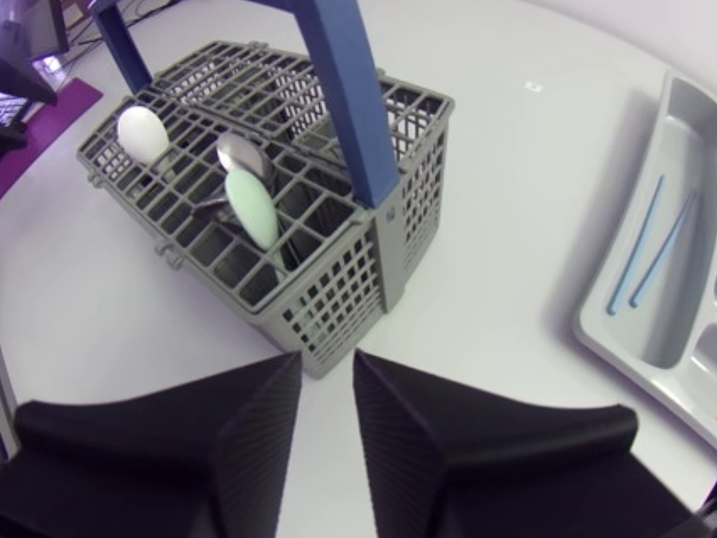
Pick the nearer of the point at (410, 171) and the point at (447, 312). Use a full sentence.
Of the point at (410, 171) and the point at (447, 312), the one in front from the camera's view is the point at (410, 171).
Pick the nearer of the point at (226, 48) and the point at (360, 206). Use a full sentence.
Of the point at (226, 48) and the point at (360, 206), the one in front from the camera's view is the point at (360, 206).
Pick the nearer of the point at (338, 370) and the point at (463, 189). Use a full sentence.
Of the point at (338, 370) and the point at (463, 189), the one in front from the camera's view is the point at (338, 370).
Report the depth value at the point at (150, 134). Use a full sentence.
In this image, the depth of the point at (150, 134) is roughly 180mm.
Distance from the point at (410, 171) to the point at (226, 48)? Use a full sentence.
The direct distance between the point at (226, 48) and the point at (410, 171) works out to 184mm.
Work out how far the point at (338, 370) is from the point at (150, 134). Use a full sentence.
The actual distance between the point at (338, 370) and the point at (150, 134) is close to 183mm.
